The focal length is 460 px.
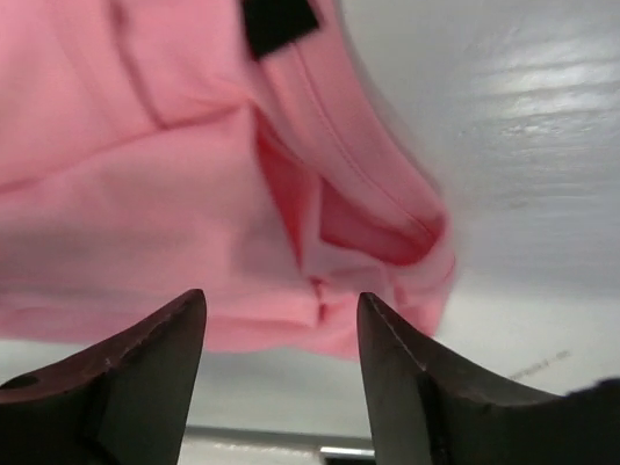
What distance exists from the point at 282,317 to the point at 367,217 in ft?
0.194

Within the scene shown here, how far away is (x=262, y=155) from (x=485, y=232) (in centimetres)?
7.9

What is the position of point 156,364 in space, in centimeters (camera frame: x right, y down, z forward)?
(-3.4, 2.9, 9.9)

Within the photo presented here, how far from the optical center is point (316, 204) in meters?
0.154

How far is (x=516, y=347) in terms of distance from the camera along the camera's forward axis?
190mm

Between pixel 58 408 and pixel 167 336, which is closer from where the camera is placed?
pixel 58 408

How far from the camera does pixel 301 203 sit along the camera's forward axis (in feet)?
0.508

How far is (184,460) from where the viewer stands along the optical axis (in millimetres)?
329

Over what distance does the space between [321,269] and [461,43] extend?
0.085 metres

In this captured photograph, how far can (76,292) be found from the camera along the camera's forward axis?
207 mm

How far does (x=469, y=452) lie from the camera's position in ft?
0.174

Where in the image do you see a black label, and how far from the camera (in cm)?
[279, 13], 11.8 cm

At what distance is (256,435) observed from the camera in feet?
0.949

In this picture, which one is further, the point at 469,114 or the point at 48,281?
the point at 48,281

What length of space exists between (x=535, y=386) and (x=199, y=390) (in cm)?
17.9

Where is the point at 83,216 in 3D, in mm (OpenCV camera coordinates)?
(-88, -6, 174)

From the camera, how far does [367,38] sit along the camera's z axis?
0.397 ft
